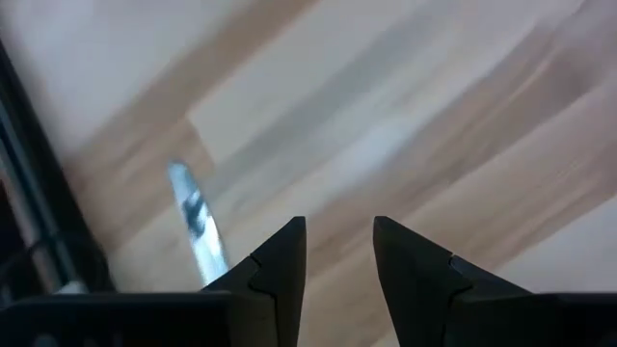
- How far must the fingertips go to be at the knife? A rough figure will do.
- 5 inches.
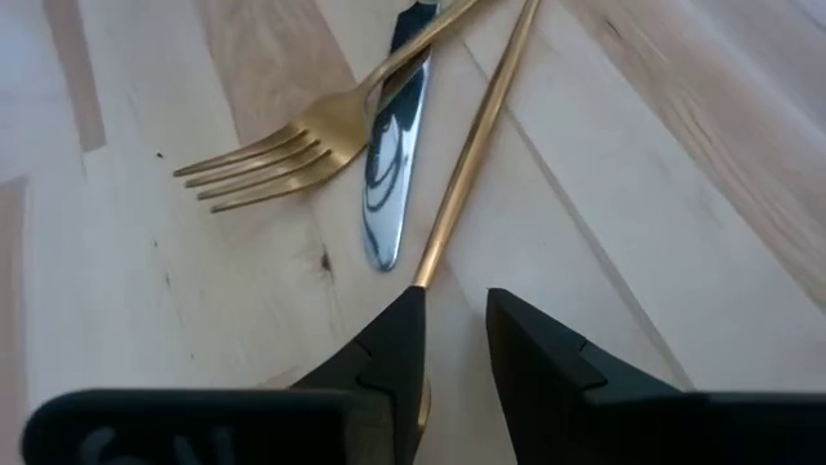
- How far must the fingertips go to be at the fork at pixel x=265, y=154? A rough figure will do.
- 3 inches.
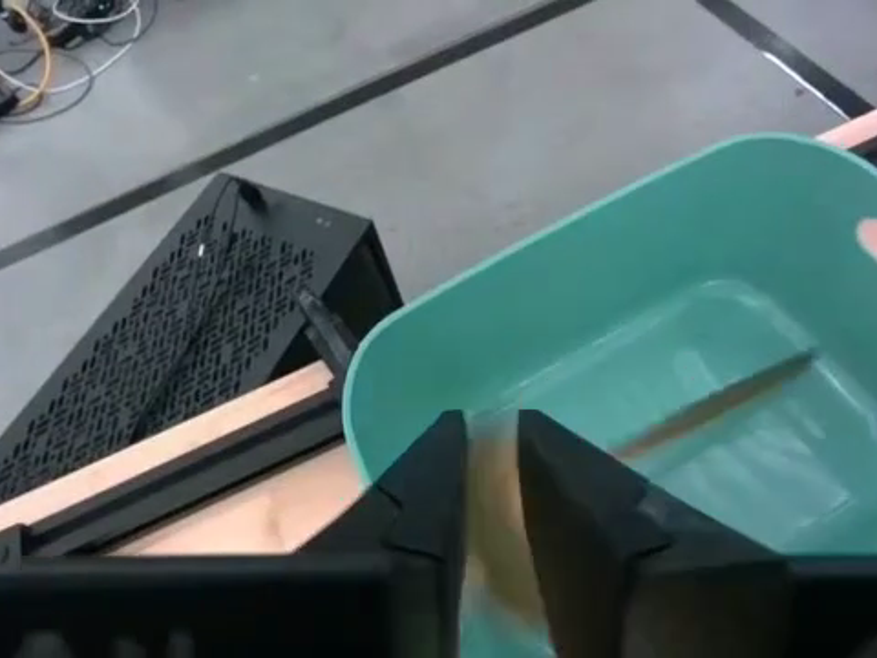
- How far must the fingertips go to be at the teal bin at pixel x=706, y=395? A rough figure will do.
- 7 inches.
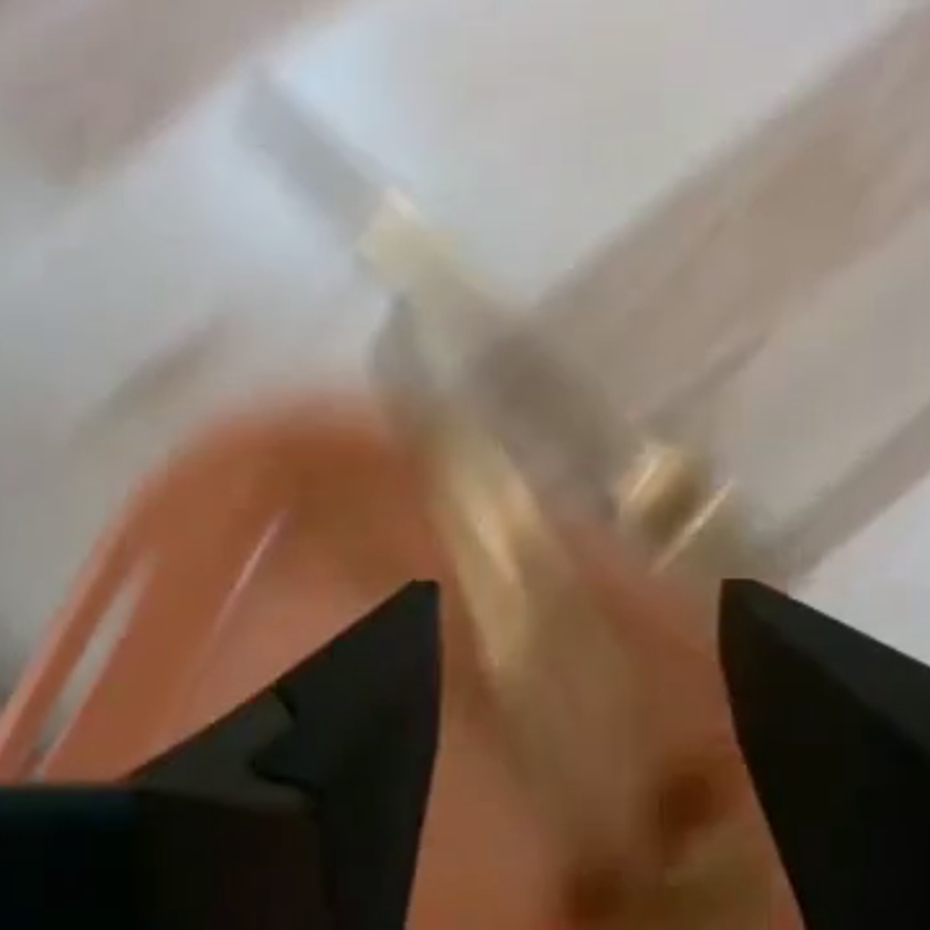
- How far must the fingertips go to be at the bin at pixel x=192, y=621? A rough figure will do.
- 6 inches.
